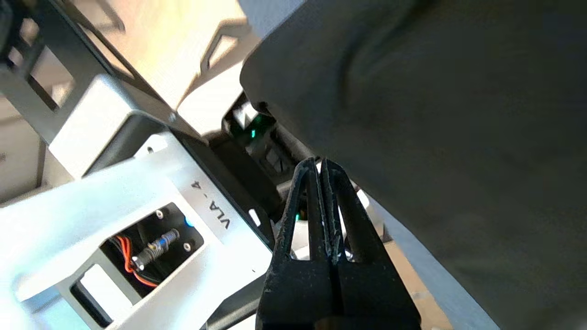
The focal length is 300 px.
Estimate the camera's range to the spot at (116, 151). (in cm) Answer in a sentence.

From where the picture was taken, the spot at (116, 151) is about 34.3 centimetres away.

Guess how far the spot at (150, 251) is from the lens. (in cm) Answer in a sentence.

The photo places the spot at (150, 251) at a depth of 35.1 centimetres.

Can you tell how far the spot at (209, 185) is from the camera in cm? Answer in a sentence.

The spot at (209, 185) is at a depth of 32.9 centimetres.

distance from camera to the spot at (146, 307) in cm? Answer in a sentence.

The spot at (146, 307) lies at roughly 21.0 centimetres from the camera.

the spot at (52, 235) further from lens than the spot at (153, 121)

no

I want to know how far the spot at (99, 112) is from the camera. (in cm) Answer in a sentence.

The depth of the spot at (99, 112) is 33.0 centimetres.

Give the 3D distance separating the spot at (209, 185) and the spot at (116, 151). (in cm) Answer in a sentence.

As the crow flies, the spot at (209, 185) to the spot at (116, 151) is 12.1 centimetres.

